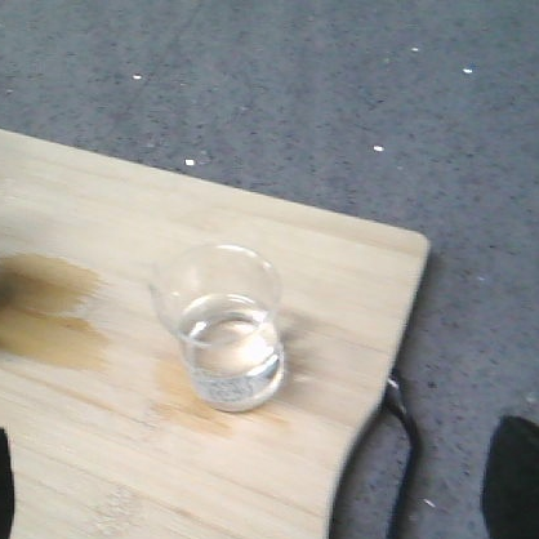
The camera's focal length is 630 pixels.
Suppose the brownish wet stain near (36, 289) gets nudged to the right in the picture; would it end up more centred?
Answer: yes
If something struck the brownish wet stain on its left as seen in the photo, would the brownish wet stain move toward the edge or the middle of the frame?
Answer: the middle
